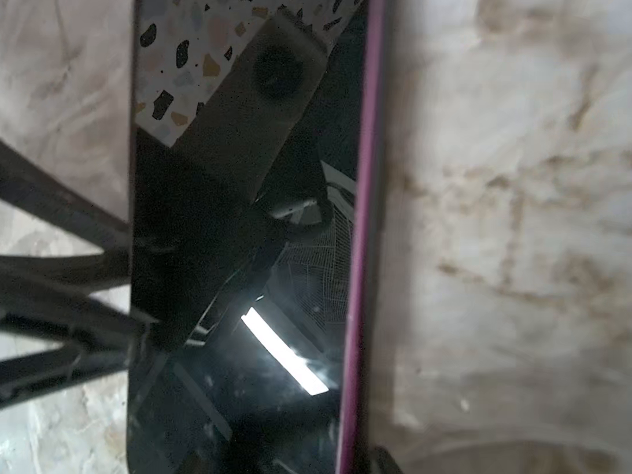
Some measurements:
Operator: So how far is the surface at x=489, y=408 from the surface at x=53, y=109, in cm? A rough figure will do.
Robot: 17 cm
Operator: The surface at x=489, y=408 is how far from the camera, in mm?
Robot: 84 mm
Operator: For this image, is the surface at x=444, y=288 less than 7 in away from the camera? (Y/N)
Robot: Y
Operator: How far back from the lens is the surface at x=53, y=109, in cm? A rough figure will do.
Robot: 15 cm
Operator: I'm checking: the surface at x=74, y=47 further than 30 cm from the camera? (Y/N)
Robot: N
